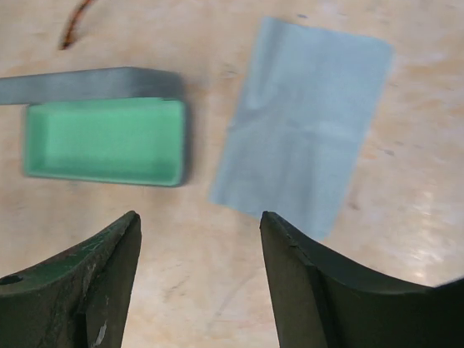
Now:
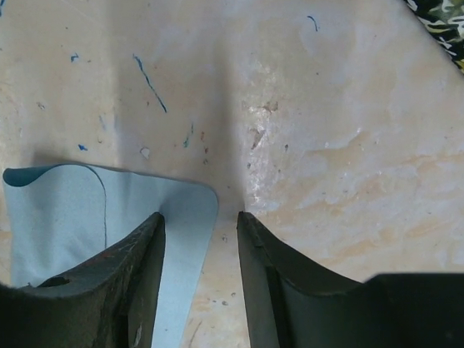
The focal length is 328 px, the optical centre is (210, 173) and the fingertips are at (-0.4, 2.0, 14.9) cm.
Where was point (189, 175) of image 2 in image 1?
[373, 34]
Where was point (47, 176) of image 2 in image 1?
[278, 34]
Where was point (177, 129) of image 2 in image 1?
[368, 1]
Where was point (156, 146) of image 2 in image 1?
[351, 13]
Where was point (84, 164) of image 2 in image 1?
[302, 26]
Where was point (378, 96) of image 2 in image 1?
out of view
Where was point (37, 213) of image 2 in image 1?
[265, 59]
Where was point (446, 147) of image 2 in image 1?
out of view
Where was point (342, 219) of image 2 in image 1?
out of view
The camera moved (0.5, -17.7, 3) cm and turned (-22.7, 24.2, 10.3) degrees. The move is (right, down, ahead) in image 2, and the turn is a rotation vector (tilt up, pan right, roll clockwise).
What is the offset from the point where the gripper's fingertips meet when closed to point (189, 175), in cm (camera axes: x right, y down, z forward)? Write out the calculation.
In image 1: (373, 34)
Lens distortion: small
With the camera's turn undone = (373, 34) rotated by (22.7, -24.2, -10.3) degrees = (201, -155)
Disparity in y = -155 - 175 = -330 px
Pixels from centre = -155 - 173 = -328 px
Depth = (focal length · move down - pixels from centre · move ahead) / disparity = (328 · (-17.7) - (-328) · 3) / (-330) = (-5805.6 - (-984)) / (-330) = -4821.6 / (-330) = 14.6 cm
Right of the camera = (x - centre x) · depth / focal length = (189 - 210) · 14.6 / 328 = -0.9 cm
Down from the camera = (y - centre y) · depth / focal length = (175 - 173) · 14.6 / 328 = 0.1 cm
From the fingertips = (right, down, depth) - fingertips = (-0.9, 0.1, 14.6) - (-0.4, 2.0, 14.9) = (-0.5, -1.9, -0.3) cm
Would the fingertips close on that exact spot? maybe
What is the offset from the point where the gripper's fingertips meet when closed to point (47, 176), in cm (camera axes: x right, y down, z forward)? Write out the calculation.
In image 1: (278, 34)
Lens distortion: small
With the camera's turn undone = (278, 34) rotated by (22.7, -24.2, -10.3) degrees = (85, -170)
Disparity in y = -170 - 176 = -346 px
Pixels from centre = -170 - 173 = -343 px
Depth = (focal length · move down - pixels from centre · move ahead) / disparity = (328 · (-17.7) - (-343) · 3) / (-346) = (-5805.6 - (-1029)) / (-346) = -4776.6 / (-346) = 13.8 cm
Right of the camera = (x - centre x) · depth / focal length = (47 - 210) · 13.8 / 328 = -6.9 cm
Down from the camera = (y - centre y) · depth / focal length = (176 - 173) · 13.8 / 328 = 0.1 cm
From the fingertips = (right, down, depth) - fingertips = (-6.9, 0.1, 13.8) - (-0.4, 2.0, 14.9) = (-6.5, -1.9, -1.1) cm
Would the fingertips close on that exact spot? no
